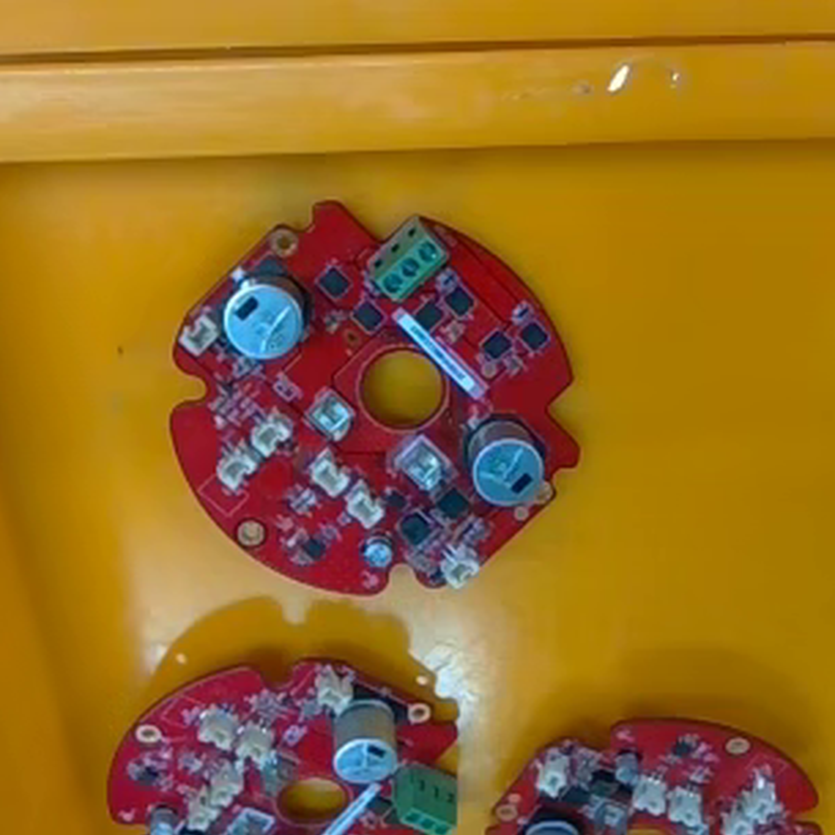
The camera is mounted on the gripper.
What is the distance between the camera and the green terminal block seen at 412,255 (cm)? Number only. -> 23.7
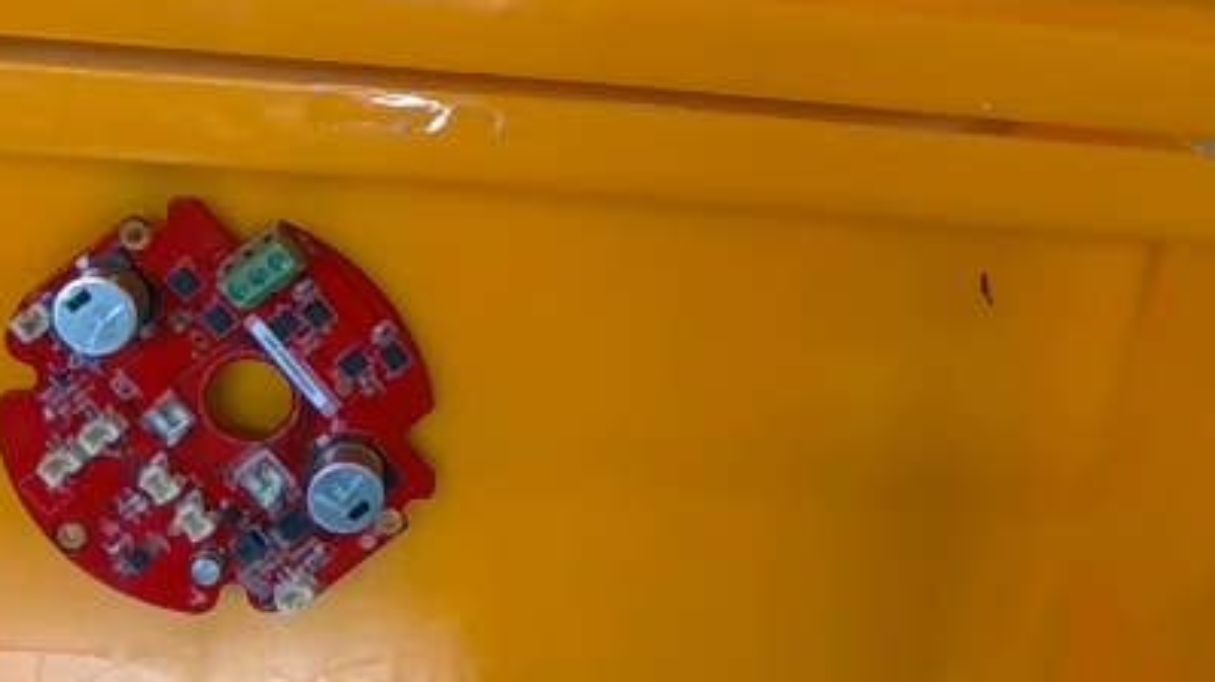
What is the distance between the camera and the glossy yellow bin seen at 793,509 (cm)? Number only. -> 28.7
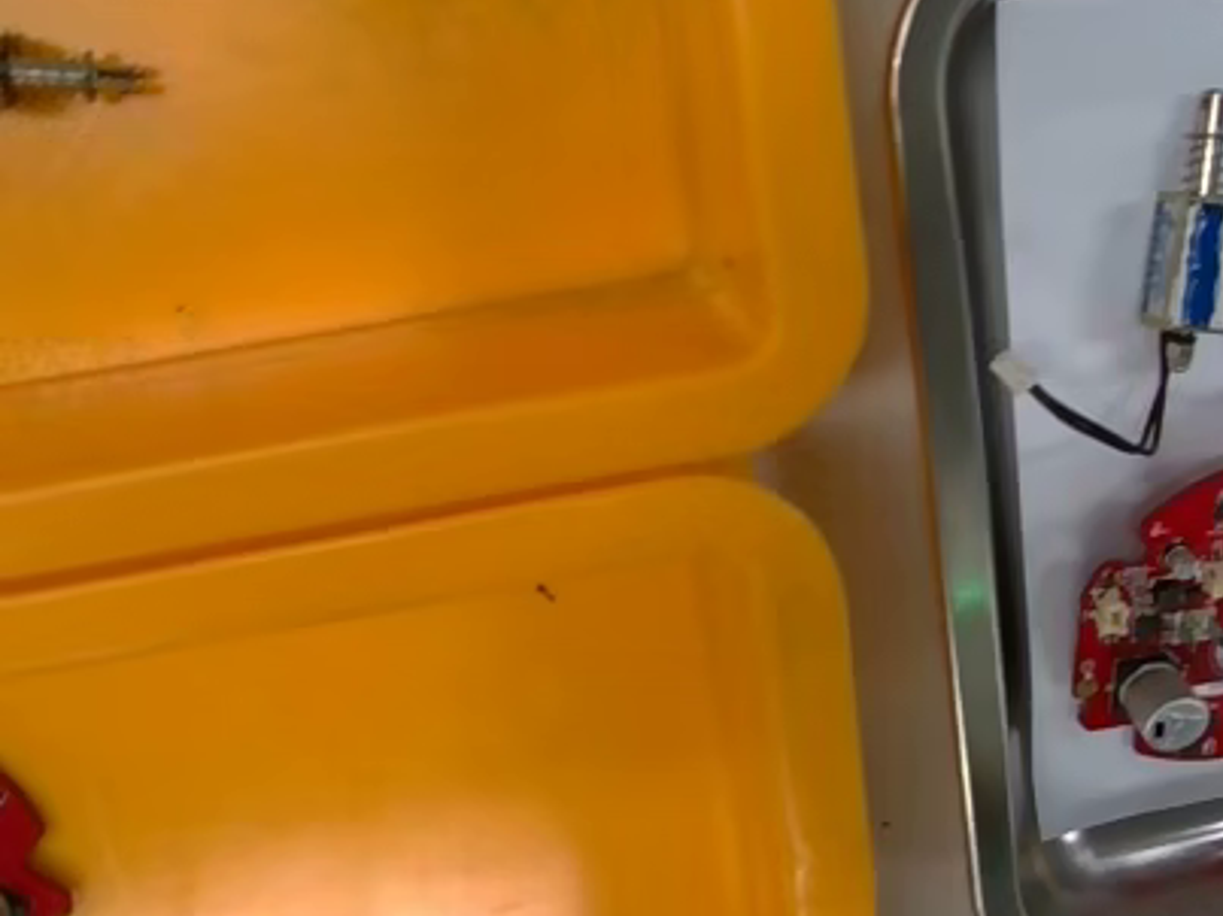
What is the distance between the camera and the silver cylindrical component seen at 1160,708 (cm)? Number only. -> 27.8
